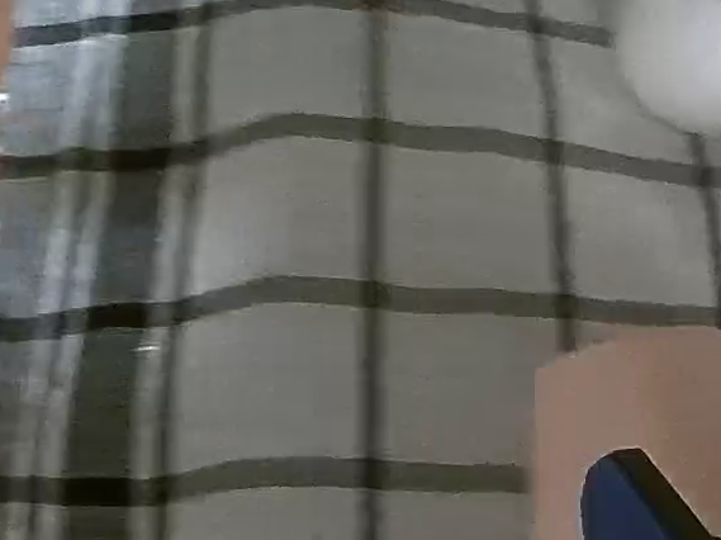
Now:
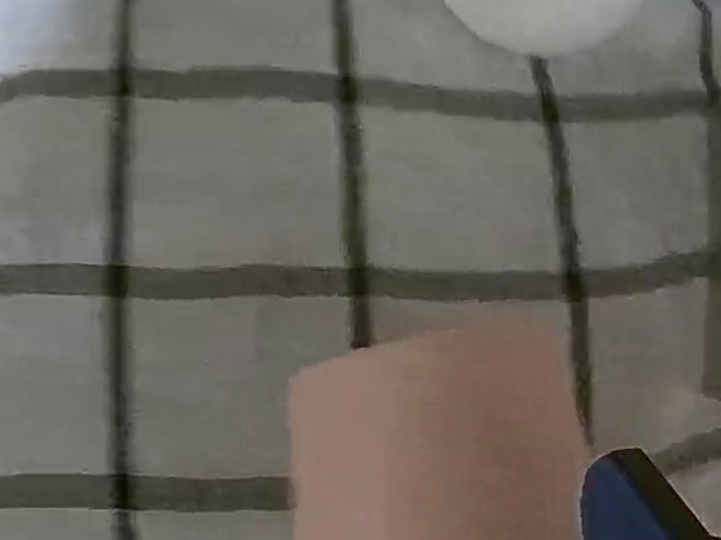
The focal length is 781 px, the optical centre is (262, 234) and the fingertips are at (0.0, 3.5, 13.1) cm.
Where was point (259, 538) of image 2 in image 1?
[493, 516]
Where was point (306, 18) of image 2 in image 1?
[518, 90]
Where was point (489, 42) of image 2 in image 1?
[661, 119]
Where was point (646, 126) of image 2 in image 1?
out of view
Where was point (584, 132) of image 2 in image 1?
out of view
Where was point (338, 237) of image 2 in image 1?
[549, 270]
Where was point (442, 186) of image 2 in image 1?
[628, 234]
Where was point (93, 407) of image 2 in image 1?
[346, 400]
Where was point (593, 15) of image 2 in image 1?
out of view
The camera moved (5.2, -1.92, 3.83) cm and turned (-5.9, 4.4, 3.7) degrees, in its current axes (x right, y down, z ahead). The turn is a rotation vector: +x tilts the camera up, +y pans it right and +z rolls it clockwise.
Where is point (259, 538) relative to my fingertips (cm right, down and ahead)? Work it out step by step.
Same point in image 1: (493, 516)
Lens distortion: too large to triangulate
Estimated depth ≈ 18.1 cm
Right of the camera ≈ -0.1 cm
Down from the camera ≈ 7.4 cm
Offset = (right, down, depth) − fingertips = (-0.1, 7.4, 18.1) − (0.0, 3.5, 13.1) = (-0.1, 3.9, 5.0) cm
Would closing now pinch that exact spot? no
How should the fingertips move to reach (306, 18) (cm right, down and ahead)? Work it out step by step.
Same point in image 1: (518, 90)
Lens distortion: too large to triangulate
Estimated depth ≈ 21.5 cm
Right of the camera ≈ 1.2 cm
Down from the camera ≈ -6.1 cm
Offset = (right, down, depth) − fingertips = (1.2, -6.1, 21.5) − (0.0, 3.5, 13.1) = (1.2, -9.6, 8.4) cm
Would closing now pinch that exact spot? no
